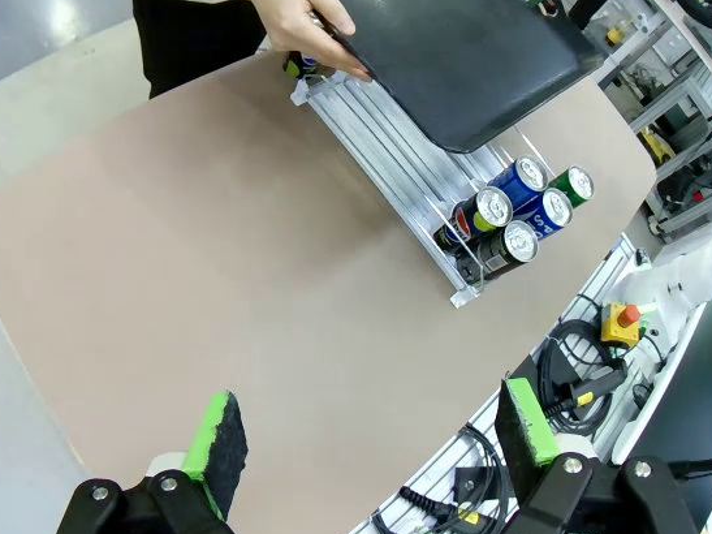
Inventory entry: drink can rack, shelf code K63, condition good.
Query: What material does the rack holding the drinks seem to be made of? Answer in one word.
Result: Metal
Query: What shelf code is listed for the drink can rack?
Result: K63
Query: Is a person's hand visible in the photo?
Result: Yes, near the top.
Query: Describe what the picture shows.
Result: A person's hand holds a dark tray over a rack of drink cans on a tan table, with green-padded gripper jaws in the foreground and cables and equipment off to the side.
Query: Which is at a greater distance from the camera, the brown table seen at (178, 271) or the spot at pixel (699, 206)?
Result: spot at pixel (699, 206)
